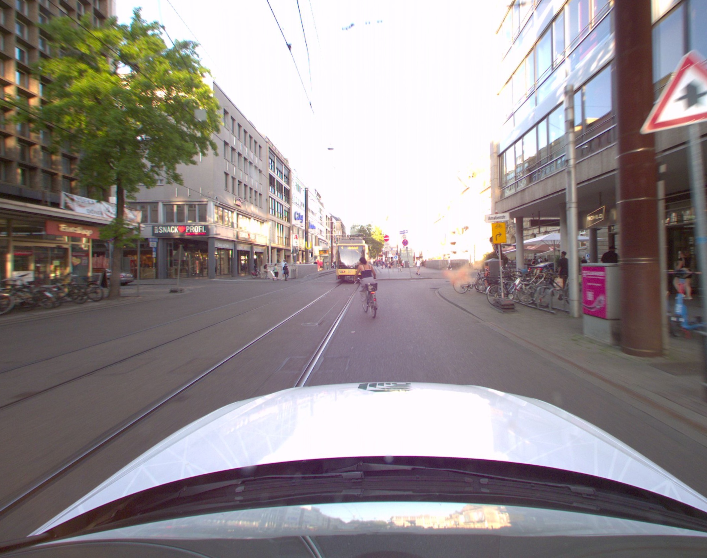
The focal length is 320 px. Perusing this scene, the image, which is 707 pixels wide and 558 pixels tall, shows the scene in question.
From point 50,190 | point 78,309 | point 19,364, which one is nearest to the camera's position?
point 19,364

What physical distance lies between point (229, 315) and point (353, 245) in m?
14.5

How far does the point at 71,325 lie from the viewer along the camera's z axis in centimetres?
886

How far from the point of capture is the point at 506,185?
16380 mm

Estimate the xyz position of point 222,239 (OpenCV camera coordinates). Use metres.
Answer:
(-13.05, -4.05, 33.72)

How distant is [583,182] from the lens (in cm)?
989

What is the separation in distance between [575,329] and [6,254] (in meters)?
22.6

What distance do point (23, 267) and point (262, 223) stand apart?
2945 centimetres

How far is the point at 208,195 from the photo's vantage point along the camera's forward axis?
31.2m

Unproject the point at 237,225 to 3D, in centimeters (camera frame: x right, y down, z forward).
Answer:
(-1290, -610, 3757)

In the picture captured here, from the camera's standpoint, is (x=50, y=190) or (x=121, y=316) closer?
(x=121, y=316)

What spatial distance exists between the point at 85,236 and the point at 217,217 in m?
16.4

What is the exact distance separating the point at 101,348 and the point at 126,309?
5842 mm

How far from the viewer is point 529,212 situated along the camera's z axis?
15.7m

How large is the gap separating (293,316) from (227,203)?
92.6 ft

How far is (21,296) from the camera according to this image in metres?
11.3

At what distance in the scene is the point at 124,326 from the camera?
878cm

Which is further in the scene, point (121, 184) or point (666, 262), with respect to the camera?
point (121, 184)

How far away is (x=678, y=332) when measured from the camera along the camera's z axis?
579 cm

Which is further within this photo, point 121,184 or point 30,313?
point 121,184

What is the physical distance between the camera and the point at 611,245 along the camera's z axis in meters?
33.0

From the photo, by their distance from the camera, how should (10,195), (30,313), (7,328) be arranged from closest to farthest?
1. (7,328)
2. (30,313)
3. (10,195)

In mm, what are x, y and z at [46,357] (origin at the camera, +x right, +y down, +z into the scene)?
(-5252, 1317, 6140)
